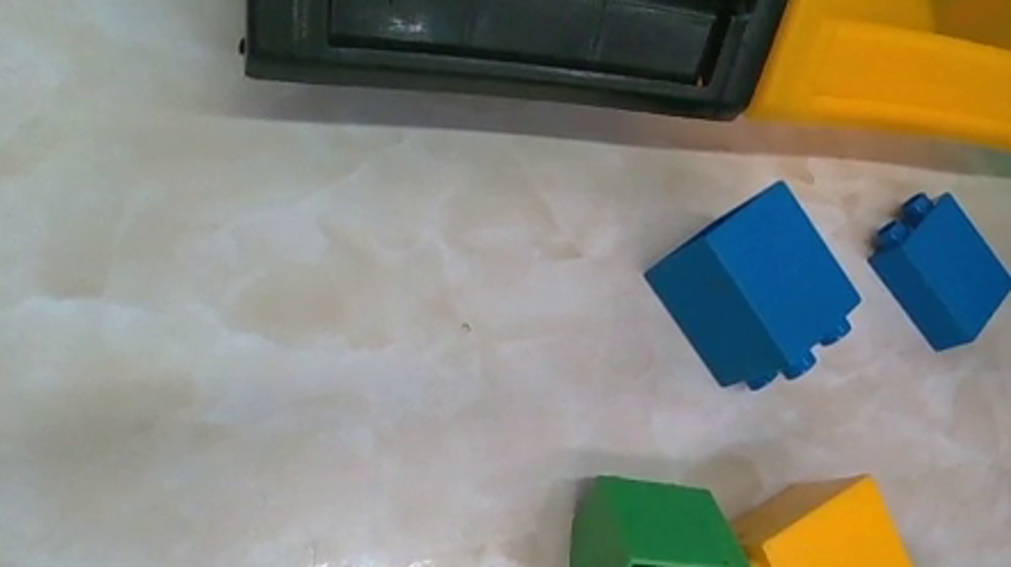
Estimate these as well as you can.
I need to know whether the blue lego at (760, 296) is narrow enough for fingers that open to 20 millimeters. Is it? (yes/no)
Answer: no
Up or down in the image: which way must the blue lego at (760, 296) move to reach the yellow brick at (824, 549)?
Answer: down
